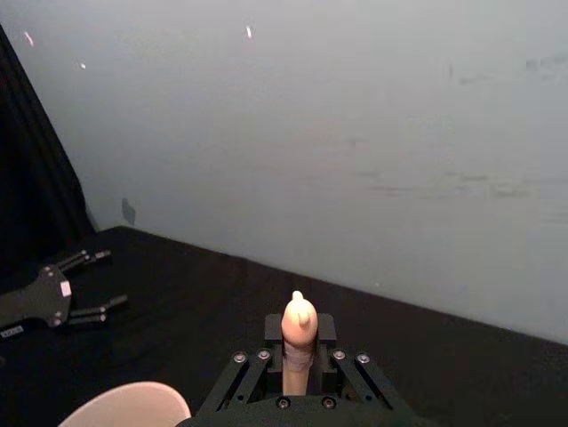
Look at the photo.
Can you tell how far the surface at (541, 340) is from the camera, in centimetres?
37.4

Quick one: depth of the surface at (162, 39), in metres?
0.521

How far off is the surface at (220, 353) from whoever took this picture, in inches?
17.0

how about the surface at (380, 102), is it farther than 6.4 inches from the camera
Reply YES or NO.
YES.

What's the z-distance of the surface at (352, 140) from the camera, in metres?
0.415

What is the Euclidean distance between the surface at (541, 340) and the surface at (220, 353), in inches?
14.3

